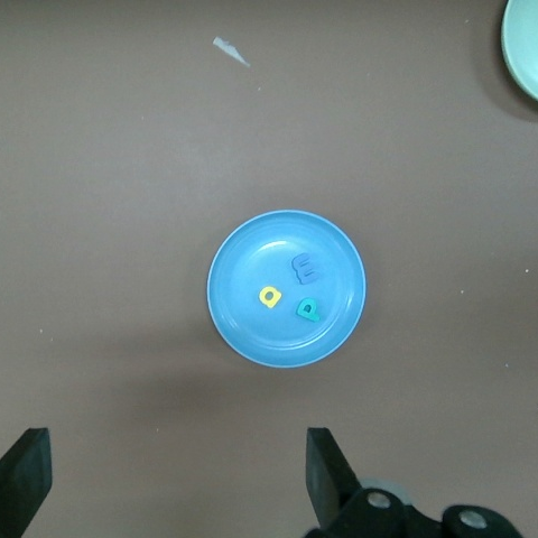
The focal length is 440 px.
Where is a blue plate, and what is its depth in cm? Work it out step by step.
Position in the image: (287, 279)
Edge pixels: (207, 289), (364, 289)
Size in pixels = 364 - 207 = 157 px
True size ≈ 19.6 cm
Depth = focal length × true size / size in pixels = 440 × 19.6 / 157 = 54.9 cm
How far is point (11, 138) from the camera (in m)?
0.54
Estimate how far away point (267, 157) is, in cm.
54.9
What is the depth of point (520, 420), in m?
0.58
